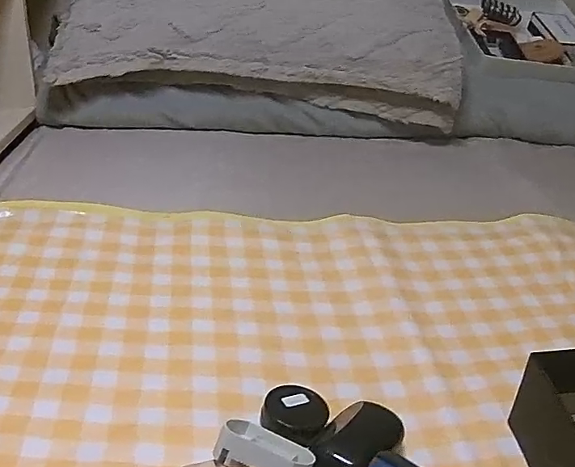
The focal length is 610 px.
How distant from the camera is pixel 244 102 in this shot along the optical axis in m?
1.019

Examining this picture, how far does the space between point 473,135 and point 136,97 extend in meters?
0.619

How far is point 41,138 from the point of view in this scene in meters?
0.931

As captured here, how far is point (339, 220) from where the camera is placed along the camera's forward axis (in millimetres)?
741

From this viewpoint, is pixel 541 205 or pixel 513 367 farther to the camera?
pixel 541 205

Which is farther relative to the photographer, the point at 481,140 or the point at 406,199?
the point at 481,140

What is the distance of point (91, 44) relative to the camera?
92.5 centimetres

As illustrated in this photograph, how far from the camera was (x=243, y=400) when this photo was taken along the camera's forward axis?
0.451 metres

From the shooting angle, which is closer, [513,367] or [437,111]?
[513,367]

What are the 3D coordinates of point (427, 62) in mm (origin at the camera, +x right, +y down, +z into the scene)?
(246, -294, 994)

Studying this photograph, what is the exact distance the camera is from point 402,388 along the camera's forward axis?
492mm

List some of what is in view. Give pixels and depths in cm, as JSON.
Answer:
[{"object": "white tray", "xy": [532, 36], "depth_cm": 117.7}, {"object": "white holder", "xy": [264, 451], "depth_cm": 35.6}, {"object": "black case", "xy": [358, 438], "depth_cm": 39.9}, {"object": "black round tin", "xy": [297, 410], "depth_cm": 42.8}, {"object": "yellow checked mat", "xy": [168, 325], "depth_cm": 52.6}]

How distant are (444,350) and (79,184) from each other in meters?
0.513

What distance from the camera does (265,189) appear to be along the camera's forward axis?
0.837m

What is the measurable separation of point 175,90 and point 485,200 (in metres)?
0.527

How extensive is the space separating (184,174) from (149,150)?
110mm

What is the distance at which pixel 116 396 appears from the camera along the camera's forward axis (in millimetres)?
430

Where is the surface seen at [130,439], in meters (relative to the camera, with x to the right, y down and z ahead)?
(-0.107, 0.143, 0.392)
